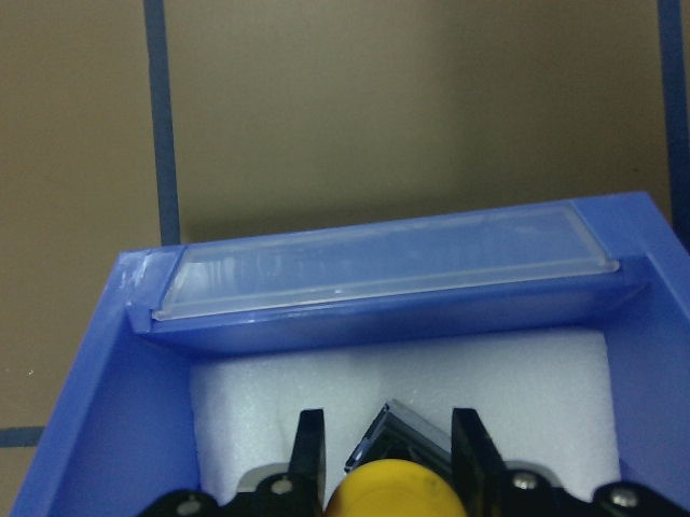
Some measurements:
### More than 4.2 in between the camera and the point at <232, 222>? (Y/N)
Y

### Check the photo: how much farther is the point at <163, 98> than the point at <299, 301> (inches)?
about 2.8 in

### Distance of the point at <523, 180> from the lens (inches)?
about 9.0 in

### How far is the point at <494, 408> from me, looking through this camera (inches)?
about 8.0 in

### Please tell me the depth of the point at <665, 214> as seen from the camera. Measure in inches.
about 8.8 in

